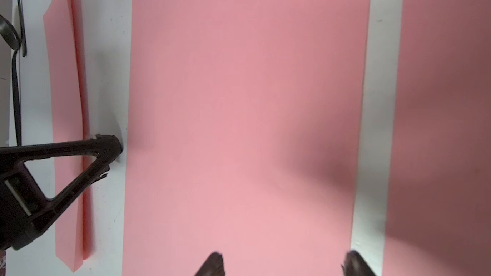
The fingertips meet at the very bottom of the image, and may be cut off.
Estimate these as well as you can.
**Question:** What translation, sideways and vertical only, points the jaws at the paper near [250, 9]?
**Answer:** left by 21 millimetres; up by 82 millimetres

**Question:** how much further forward from fingertips to the paper near [250, 9]
**Answer:** 101 millimetres

